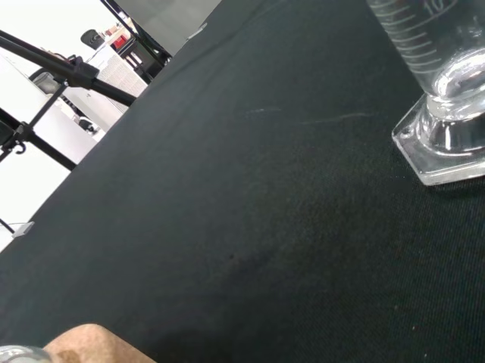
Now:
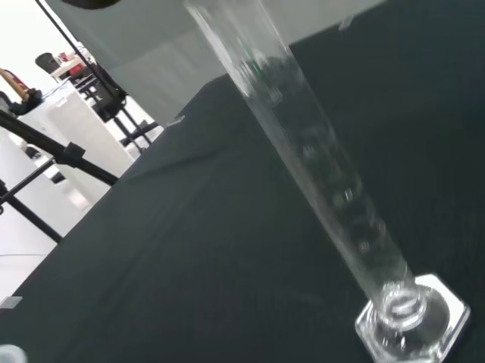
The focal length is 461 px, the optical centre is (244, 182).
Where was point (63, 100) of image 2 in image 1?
[103, 64]
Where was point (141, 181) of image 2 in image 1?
[158, 90]
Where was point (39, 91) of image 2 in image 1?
[80, 57]
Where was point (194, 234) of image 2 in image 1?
[206, 113]
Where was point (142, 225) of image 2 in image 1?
[154, 125]
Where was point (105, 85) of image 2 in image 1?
[146, 47]
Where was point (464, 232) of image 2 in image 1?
out of view
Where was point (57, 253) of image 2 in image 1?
[73, 176]
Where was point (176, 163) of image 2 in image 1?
[194, 62]
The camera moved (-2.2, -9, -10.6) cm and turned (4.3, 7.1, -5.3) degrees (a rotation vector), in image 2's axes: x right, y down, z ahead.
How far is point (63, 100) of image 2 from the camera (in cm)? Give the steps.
In image 1: (103, 64)
Lens distortion: small
Corrected for the turn = (103, 64) rotated by (-4.3, -7.1, 5.3) degrees = (51, 80)
Disparity in y = 80 - 100 = -20 px
Pixels from centre = 80 - 182 = -102 px
Depth = (focal length · move down - pixels from centre · move ahead) / disparity = (461 · (-9) - (-102) · (-10.6)) / (-20) = (-4149 - 1081.2) / (-20) = -5230.2 / (-20) = 261.5 cm
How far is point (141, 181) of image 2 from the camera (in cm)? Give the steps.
In image 1: (158, 90)
Lens distortion: small
Corrected for the turn = (158, 90) rotated by (-4.3, -7.1, 5.3) degrees = (106, 113)
Disparity in y = 113 - 181 = -68 px
Pixels from centre = 113 - 182 = -69 px
Depth = (focal length · move down - pixels from centre · move ahead) / disparity = (461 · (-9) - (-69) · (-10.6)) / (-68) = (-4149 - 731.4) / (-68) = -4880.4 / (-68) = 71.8 cm
